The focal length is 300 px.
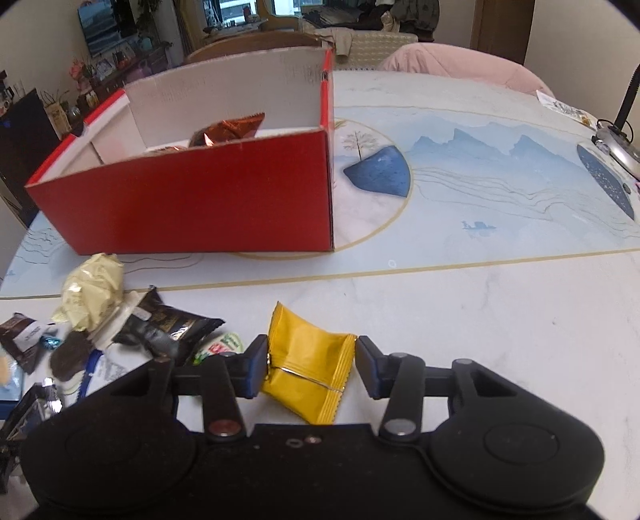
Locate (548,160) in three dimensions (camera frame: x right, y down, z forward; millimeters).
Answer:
(337, -164, 310)

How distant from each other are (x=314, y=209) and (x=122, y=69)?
3.752m

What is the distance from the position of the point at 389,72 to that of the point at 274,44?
1.611 feet

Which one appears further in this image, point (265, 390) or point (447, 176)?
point (447, 176)

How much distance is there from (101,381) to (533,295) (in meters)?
0.341

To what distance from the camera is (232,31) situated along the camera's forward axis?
2.446 metres

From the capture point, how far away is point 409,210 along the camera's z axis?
256mm

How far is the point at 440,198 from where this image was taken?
264mm

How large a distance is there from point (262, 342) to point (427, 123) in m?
0.372

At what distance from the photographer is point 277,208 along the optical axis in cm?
19.2

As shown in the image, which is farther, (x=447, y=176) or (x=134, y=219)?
(x=447, y=176)

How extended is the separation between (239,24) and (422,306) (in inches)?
162.38

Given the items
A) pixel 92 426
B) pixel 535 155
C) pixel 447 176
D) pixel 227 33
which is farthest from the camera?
pixel 227 33

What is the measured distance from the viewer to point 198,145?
24.8 centimetres

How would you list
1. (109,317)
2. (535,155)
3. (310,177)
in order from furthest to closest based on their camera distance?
(535,155) → (109,317) → (310,177)

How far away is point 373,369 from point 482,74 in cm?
80.7

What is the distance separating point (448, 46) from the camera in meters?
0.557

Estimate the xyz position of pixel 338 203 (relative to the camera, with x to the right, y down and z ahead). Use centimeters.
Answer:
(2.1, -6.3, 26.5)

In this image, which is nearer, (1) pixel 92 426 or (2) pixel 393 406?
(1) pixel 92 426

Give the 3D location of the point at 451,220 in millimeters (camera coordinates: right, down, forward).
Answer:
(123, -48, 247)

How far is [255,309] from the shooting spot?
209 mm

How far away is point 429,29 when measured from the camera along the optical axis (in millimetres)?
1334

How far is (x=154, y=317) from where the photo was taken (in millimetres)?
178
